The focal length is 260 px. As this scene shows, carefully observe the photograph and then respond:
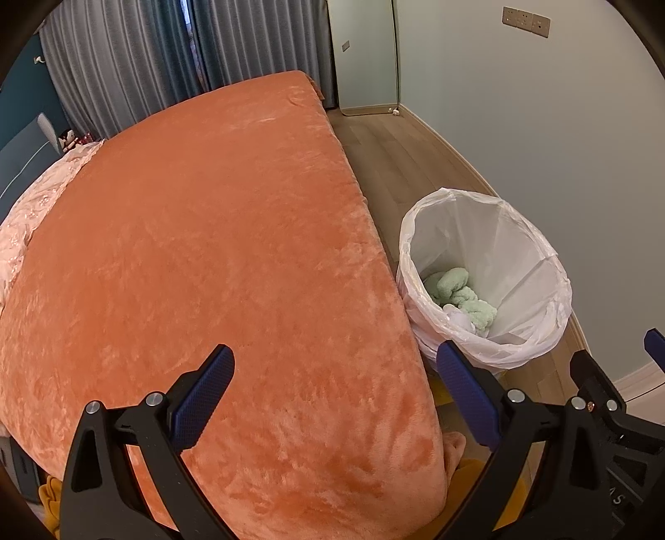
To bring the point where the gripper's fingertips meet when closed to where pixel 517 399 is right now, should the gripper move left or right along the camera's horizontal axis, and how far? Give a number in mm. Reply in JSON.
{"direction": "right", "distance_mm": 59}

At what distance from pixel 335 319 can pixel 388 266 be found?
0.342ft

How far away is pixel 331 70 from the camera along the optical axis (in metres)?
1.499

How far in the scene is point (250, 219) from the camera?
0.376 meters

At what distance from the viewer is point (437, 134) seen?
4.497 ft

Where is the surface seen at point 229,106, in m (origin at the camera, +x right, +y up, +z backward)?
(-0.403, 0.627, -0.780)

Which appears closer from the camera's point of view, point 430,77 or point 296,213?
point 296,213

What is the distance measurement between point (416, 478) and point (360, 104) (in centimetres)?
221.3

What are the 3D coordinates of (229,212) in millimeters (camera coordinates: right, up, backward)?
(-173, 95, -393)

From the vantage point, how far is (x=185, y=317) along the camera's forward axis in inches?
11.20

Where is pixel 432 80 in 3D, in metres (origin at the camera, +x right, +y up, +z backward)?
(0.617, 1.177, -1.183)

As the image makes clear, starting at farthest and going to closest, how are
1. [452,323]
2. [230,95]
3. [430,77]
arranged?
1. [430,77]
2. [230,95]
3. [452,323]

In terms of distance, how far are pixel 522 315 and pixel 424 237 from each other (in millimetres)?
200

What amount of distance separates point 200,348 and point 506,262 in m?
0.476

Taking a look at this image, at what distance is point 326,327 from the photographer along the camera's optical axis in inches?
10.50

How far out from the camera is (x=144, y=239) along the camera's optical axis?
1.265 feet

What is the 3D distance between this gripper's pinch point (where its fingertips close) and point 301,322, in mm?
146

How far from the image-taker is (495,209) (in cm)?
33.6

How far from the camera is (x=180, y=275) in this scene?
1.072 feet

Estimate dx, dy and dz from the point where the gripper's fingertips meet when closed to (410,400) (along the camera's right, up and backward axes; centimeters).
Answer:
(7.5, -9.3, -8.7)

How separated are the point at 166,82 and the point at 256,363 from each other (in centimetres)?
213.8

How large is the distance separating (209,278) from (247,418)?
19.0 centimetres

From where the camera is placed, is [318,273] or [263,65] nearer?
[318,273]

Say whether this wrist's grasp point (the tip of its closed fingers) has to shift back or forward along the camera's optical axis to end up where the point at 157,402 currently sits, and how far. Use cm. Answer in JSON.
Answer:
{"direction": "back", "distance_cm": 7.1}

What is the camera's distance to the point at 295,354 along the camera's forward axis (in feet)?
0.818

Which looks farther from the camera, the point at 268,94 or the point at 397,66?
the point at 397,66

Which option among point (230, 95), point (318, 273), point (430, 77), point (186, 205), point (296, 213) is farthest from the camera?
point (430, 77)
